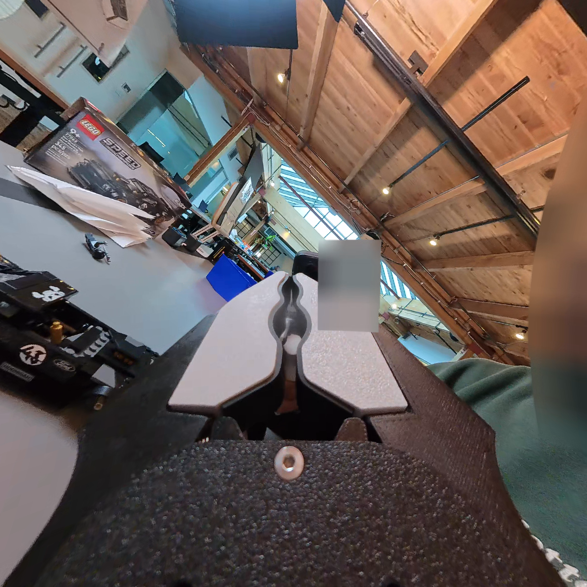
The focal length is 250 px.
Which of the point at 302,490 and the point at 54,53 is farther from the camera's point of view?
the point at 54,53

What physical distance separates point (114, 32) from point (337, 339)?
1.151ft

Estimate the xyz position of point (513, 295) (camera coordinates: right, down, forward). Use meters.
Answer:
(3.742, 0.034, 4.195)

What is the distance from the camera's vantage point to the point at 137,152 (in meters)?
0.506

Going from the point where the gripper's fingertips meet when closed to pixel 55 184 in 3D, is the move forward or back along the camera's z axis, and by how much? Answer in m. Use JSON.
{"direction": "forward", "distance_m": 0.201}

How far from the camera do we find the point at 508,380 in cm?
33.0

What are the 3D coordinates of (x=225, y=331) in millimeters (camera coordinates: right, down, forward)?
(-24, 13, 86)

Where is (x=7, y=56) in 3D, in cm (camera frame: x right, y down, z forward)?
(-130.3, -108.3, 112.3)

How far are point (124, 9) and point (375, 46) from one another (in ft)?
9.794

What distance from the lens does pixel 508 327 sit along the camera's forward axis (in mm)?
4881

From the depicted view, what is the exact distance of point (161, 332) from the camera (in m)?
0.319

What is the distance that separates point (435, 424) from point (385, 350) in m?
0.025

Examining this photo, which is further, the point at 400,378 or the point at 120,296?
the point at 120,296

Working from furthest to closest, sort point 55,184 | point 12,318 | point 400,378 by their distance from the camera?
point 55,184
point 12,318
point 400,378

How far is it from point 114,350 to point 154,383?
152mm

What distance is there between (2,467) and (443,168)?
4184 millimetres

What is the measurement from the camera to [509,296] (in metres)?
4.275

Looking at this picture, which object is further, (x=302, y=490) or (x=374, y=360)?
(x=374, y=360)

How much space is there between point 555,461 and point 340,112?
186.63 inches

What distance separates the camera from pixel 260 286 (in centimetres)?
11.1

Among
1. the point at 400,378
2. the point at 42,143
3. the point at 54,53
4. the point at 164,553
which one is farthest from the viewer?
the point at 54,53

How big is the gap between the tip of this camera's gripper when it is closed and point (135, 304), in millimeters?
278

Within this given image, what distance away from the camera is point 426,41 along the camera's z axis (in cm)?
231.0

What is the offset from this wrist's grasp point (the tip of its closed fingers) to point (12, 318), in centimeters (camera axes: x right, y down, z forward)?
(-16.8, 2.5, 0.5)

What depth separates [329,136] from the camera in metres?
4.542

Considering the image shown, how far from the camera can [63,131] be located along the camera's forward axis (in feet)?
1.381

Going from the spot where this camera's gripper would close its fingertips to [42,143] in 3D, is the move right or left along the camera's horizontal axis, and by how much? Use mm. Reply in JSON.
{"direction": "left", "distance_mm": 428}
